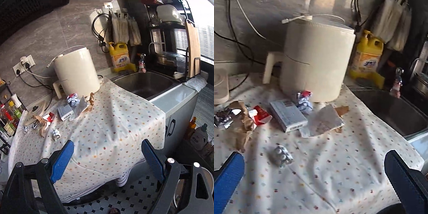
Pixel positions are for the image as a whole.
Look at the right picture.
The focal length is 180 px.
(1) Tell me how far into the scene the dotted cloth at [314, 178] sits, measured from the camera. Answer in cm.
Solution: 33.8
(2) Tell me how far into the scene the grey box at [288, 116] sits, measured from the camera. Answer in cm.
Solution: 45.3
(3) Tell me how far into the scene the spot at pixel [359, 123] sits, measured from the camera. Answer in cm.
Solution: 52.2
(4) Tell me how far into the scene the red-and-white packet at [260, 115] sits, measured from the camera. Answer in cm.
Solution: 42.8
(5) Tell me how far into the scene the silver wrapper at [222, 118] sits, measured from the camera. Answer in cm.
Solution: 37.4
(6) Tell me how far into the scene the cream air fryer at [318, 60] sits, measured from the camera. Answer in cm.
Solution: 49.2
